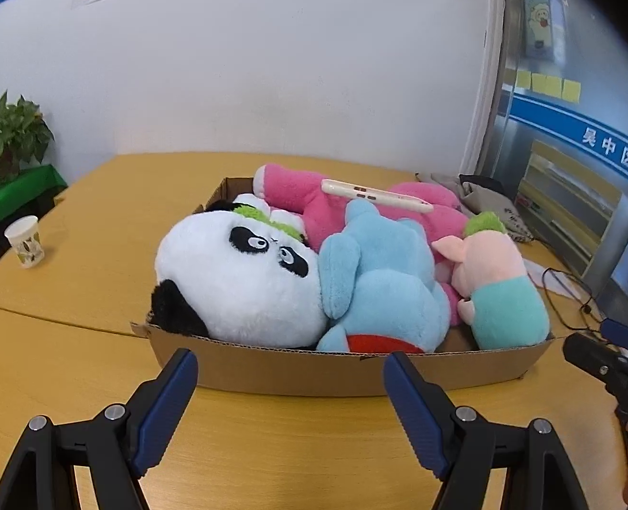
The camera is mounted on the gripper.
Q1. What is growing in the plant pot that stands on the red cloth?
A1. The cloth by the plant is green, not red, and the plant has green leaves.

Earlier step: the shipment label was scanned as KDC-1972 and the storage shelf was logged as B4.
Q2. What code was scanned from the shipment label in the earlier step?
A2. The shipment label was scanned as KDC-1972.

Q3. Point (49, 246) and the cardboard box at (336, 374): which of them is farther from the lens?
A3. Point (49, 246)

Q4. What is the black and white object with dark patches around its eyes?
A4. A plush panda

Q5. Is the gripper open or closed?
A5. The gripper is open, with its two fingers far apart.

